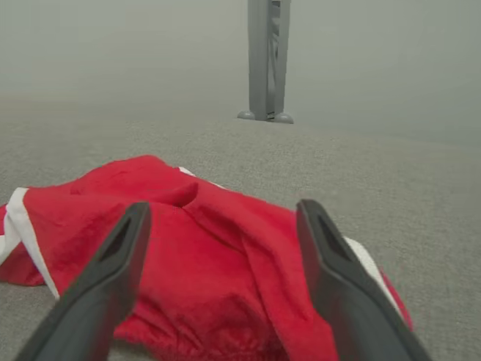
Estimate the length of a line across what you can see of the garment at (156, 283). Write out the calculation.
True size ≈ 9.3 cm
Edges: (133, 342), (198, 178)
Apparent size = √((198 − 133)² + (342 − 178)²) = 176 px
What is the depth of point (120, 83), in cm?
84.8
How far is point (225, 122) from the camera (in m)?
0.454
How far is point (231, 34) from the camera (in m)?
0.686
